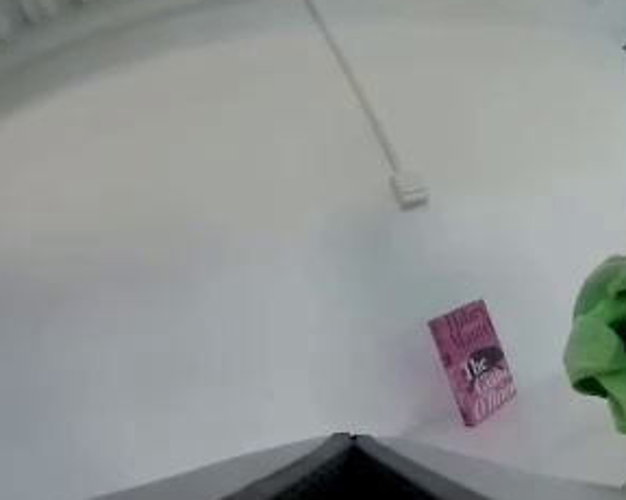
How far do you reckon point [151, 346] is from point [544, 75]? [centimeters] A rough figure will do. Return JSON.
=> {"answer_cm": 176}
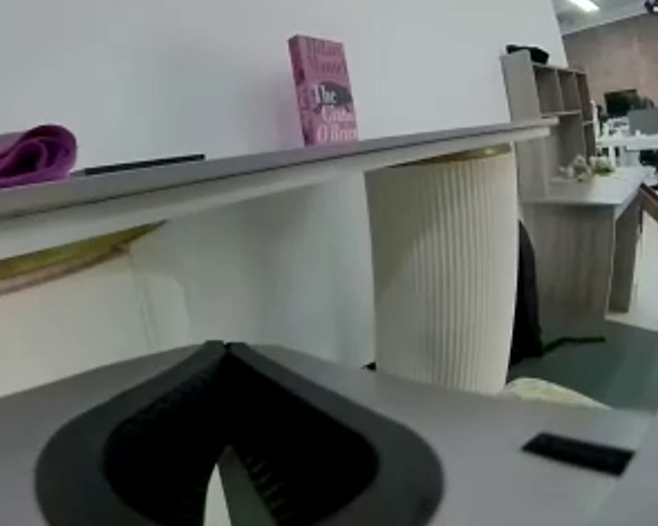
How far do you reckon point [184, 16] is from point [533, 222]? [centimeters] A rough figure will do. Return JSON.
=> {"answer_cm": 158}
